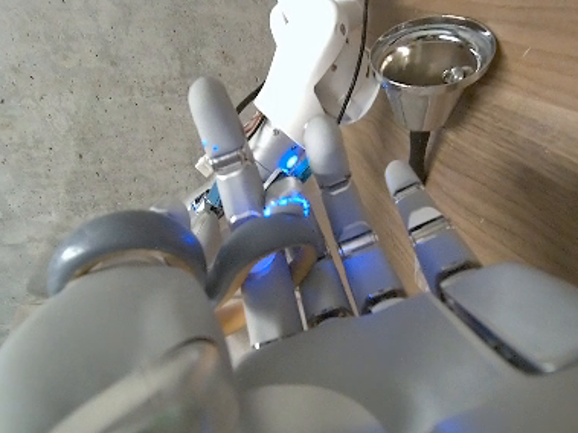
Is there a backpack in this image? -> No
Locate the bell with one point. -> (429, 54)
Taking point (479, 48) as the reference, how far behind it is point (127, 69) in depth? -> Roughly 570 mm
